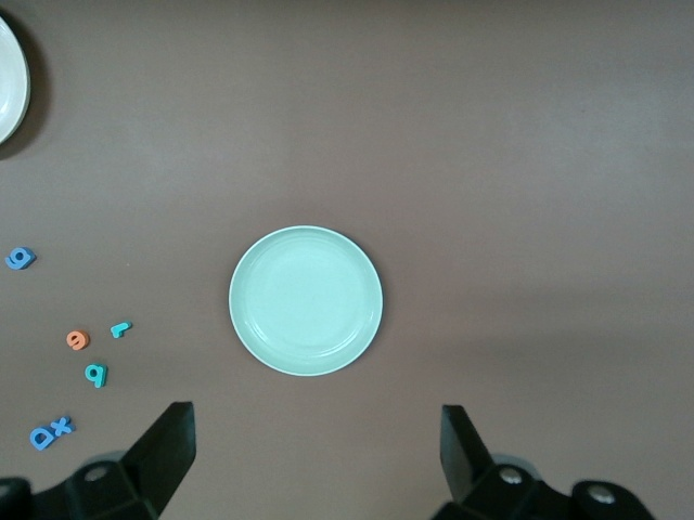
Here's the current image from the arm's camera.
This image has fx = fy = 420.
Forward distance along the gripper's axis, fingertips to the blue plate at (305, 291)? Round it.
Approximately 0.39 m.
Checking alignment with the blue plate: does the arm go left or right?
I'd say left.
